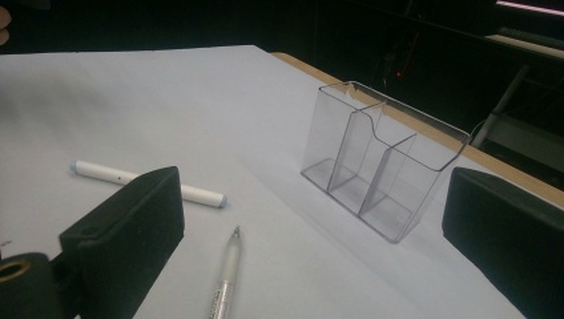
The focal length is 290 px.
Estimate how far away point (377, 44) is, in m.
1.755
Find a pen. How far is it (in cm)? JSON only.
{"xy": [95, 170], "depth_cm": 26.4}
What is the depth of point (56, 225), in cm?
22.2
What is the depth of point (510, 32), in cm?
114.0
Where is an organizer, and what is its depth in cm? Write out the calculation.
Pixel: (382, 149)
Edge pixels: (313, 117), (433, 191)
Size in the image = sqrt((433 - 313)^2 + (191 - 117)^2) = 141 px
True size: about 12.3 cm
Depth = focal length * true size / size in the image = 290 * 12.3 / 141 = 25.3 cm
